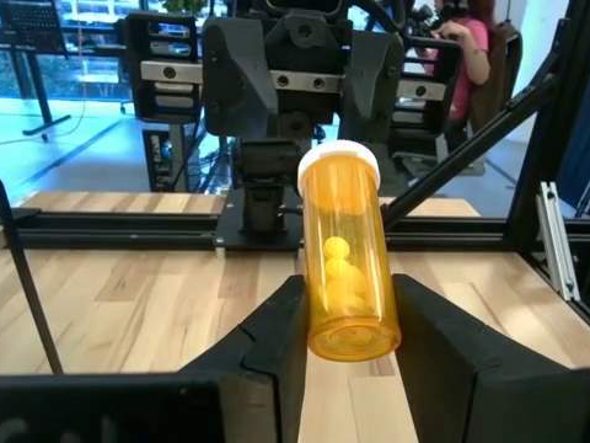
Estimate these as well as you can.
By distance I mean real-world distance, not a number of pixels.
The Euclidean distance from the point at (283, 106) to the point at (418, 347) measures 18.5 cm.
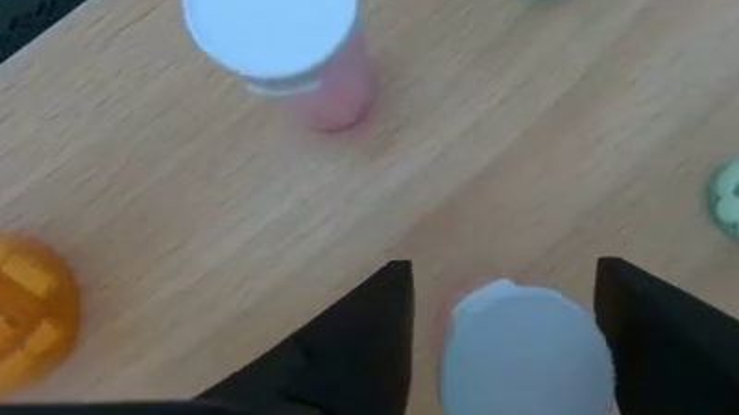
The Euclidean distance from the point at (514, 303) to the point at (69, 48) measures 13.0 cm.
